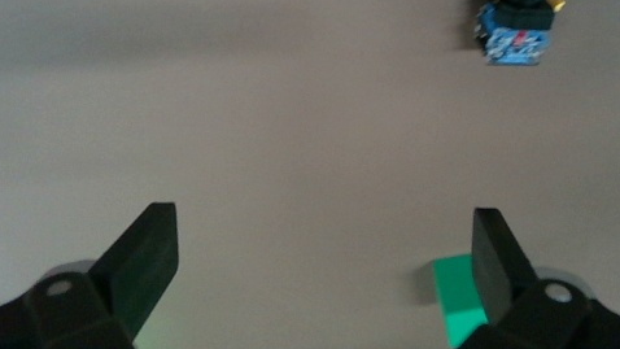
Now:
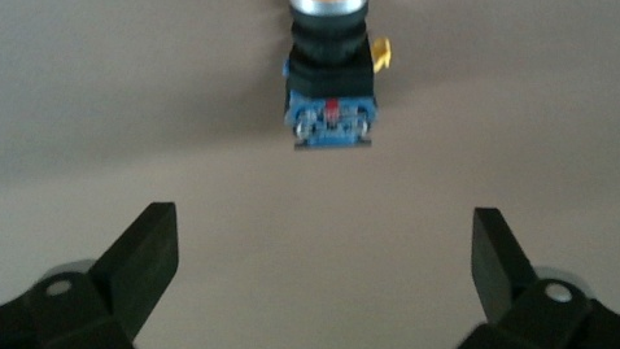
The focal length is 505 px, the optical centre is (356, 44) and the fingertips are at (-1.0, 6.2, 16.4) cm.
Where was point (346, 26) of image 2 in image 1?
out of view
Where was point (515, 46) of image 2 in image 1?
out of view
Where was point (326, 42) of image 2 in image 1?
out of view
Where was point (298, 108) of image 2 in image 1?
[500, 35]
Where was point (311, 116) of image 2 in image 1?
[506, 41]
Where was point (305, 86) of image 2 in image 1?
[507, 19]
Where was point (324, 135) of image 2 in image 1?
[510, 55]
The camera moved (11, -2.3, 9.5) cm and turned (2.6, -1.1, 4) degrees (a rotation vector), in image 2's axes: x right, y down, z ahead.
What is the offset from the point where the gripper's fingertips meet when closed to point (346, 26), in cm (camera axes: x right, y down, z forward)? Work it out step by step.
Match in image 1: out of view, so can't triangulate
Estimated depth ≈ 18.0 cm
Right of the camera = (x − centre x) × depth / focal length = (346 − 356) × 18.0 / 505 = -0.4 cm
Down from the camera = (y − centre y) × depth / focal length = (26 − 44) × 18.0 / 505 = -0.6 cm
Offset = (right, down, depth) − fingertips = (-0.4, -0.6, 18.0) − (-1.0, 6.2, 16.4) = (0.6, -6.8, 1.6) cm
Between the fingers? no
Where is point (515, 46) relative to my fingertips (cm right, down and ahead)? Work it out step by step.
Match in image 1: out of view, so can't triangulate
Estimated depth ≈ 22.1 cm
Right of the camera = (x − centre x) × depth / focal length = (515 − 356) × 22.1 / 505 = 7.0 cm
Down from the camera = (y − centre y) × depth / focal length = (46 − 44) × 22.1 / 505 = 0.1 cm
Offset = (right, down, depth) − fingertips = (7.0, 0.1, 22.1) − (-1.0, 6.2, 16.4) = (8.0, -6.1, 5.7) cm
Between the fingers? no
